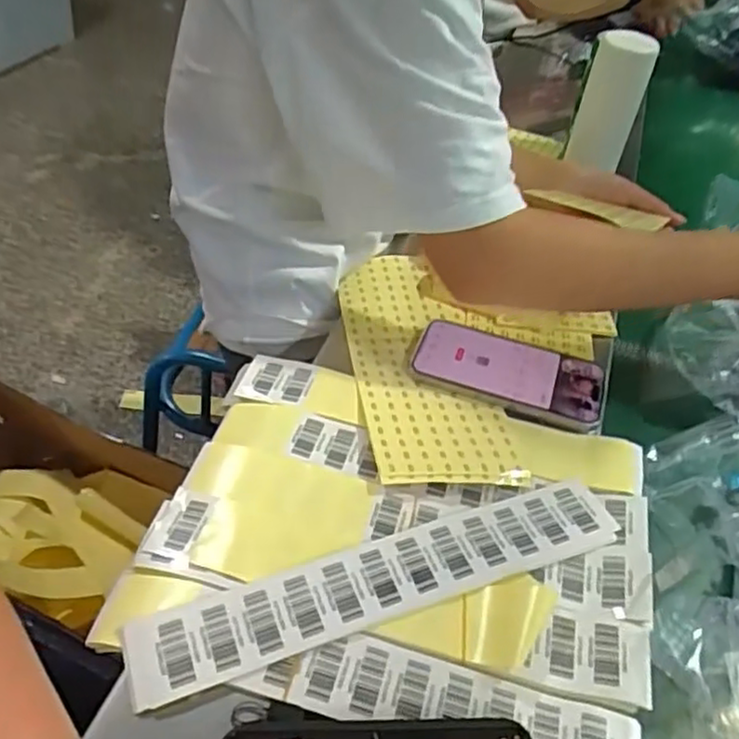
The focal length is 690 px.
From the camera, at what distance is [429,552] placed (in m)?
0.45

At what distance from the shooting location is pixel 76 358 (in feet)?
4.94

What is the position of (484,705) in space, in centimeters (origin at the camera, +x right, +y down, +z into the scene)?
(6.6, 19.2, 39.2)

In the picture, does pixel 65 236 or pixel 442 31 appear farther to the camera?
pixel 65 236

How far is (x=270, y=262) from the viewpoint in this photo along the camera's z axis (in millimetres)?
665

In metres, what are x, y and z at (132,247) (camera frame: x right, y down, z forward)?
(-0.626, -0.323, 1.816)

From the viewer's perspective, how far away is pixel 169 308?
165.7 centimetres

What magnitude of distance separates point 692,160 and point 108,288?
1.30 metres

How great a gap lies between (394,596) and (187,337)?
523 millimetres

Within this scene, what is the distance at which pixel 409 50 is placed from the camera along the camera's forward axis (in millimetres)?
497

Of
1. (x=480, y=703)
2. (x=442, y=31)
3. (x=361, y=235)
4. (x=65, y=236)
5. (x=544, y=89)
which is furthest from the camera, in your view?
(x=65, y=236)

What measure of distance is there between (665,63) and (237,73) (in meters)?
0.90

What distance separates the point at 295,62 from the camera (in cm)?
56.7

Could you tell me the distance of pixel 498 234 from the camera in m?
0.50

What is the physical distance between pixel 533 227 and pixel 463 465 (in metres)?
0.18

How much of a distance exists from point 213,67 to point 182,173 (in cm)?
10.5

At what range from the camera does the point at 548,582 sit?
1.449 ft

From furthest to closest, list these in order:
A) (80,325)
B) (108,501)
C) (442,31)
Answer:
1. (80,325)
2. (108,501)
3. (442,31)

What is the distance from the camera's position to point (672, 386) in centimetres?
59.5

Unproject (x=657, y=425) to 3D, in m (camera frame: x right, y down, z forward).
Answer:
(0.257, 0.050, 0.612)

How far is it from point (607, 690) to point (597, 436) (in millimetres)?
196

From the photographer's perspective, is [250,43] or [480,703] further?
[250,43]

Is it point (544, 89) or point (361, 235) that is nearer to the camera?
point (361, 235)
